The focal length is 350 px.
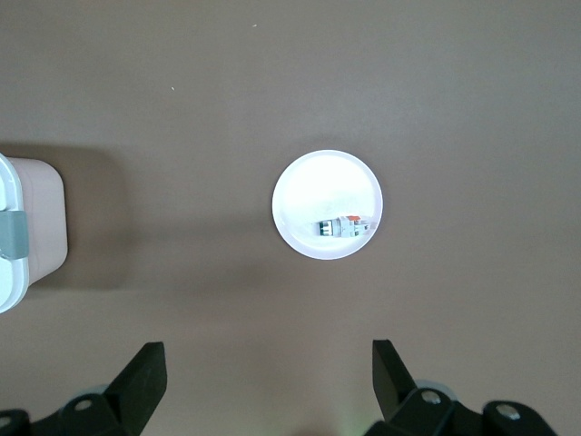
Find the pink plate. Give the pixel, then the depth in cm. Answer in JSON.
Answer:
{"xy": [318, 186], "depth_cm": 59.6}

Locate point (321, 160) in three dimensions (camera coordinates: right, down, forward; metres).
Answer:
(0.049, -0.098, 0.588)

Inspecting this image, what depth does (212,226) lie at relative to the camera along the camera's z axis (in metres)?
0.613

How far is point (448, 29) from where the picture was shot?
0.557 meters

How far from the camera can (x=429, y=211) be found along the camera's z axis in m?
0.604

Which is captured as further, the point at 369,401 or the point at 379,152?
the point at 369,401

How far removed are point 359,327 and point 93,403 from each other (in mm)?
582

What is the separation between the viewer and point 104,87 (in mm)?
579

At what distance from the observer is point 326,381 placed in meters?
0.657

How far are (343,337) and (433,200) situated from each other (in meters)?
0.293

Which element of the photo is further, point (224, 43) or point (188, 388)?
point (188, 388)

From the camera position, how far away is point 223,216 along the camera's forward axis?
0.611 meters

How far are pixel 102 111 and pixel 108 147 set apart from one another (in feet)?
0.198

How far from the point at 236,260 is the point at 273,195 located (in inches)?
5.32

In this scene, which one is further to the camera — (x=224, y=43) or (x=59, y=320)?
(x=59, y=320)

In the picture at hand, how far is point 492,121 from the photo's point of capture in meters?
0.579

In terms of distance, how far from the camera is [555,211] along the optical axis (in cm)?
60.1

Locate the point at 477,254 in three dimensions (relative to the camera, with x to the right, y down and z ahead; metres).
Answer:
(0.325, 0.062, 0.615)
